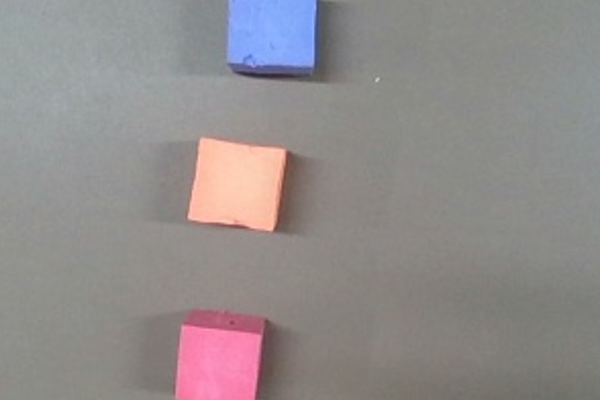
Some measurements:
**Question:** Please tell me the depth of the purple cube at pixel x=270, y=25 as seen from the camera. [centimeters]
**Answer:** 55

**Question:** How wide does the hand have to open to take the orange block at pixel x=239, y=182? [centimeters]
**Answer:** 6

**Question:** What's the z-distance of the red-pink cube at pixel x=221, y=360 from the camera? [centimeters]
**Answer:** 59

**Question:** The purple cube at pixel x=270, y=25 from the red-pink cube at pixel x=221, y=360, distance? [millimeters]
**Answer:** 243

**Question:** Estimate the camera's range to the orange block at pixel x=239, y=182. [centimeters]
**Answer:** 57

